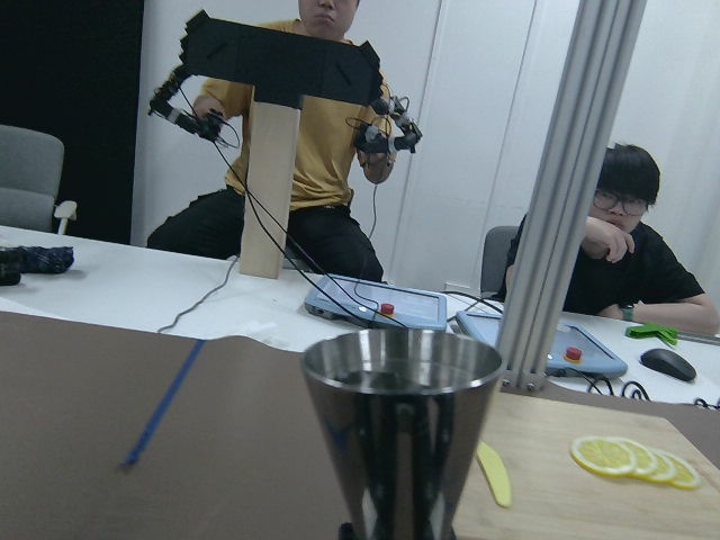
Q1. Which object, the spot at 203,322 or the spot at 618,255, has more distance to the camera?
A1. the spot at 618,255

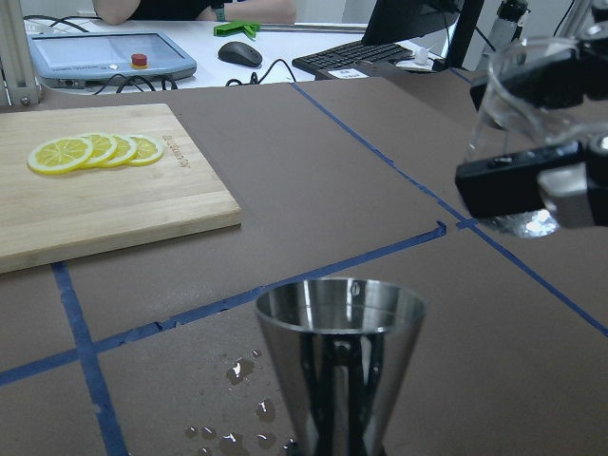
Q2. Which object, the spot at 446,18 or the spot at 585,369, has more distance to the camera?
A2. the spot at 446,18

